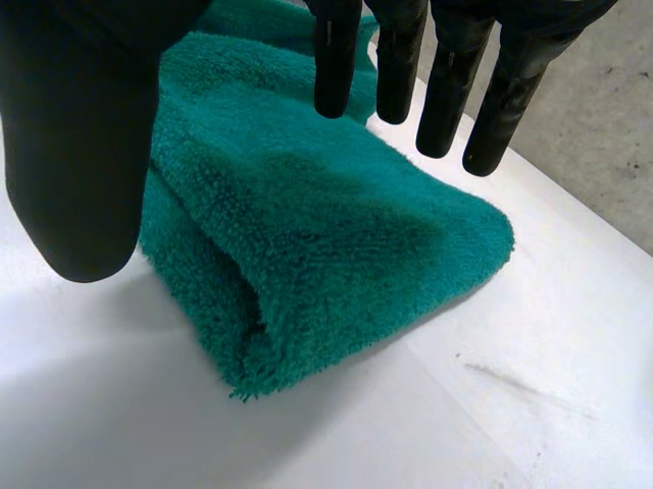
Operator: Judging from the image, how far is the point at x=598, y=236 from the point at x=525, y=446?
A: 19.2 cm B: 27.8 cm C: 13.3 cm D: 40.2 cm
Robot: D
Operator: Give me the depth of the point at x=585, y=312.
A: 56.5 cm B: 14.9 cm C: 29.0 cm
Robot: C
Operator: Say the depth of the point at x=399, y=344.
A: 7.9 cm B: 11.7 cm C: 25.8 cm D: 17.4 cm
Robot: D
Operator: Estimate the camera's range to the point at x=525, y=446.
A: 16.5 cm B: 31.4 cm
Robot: A
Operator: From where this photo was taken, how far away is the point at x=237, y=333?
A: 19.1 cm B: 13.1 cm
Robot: B
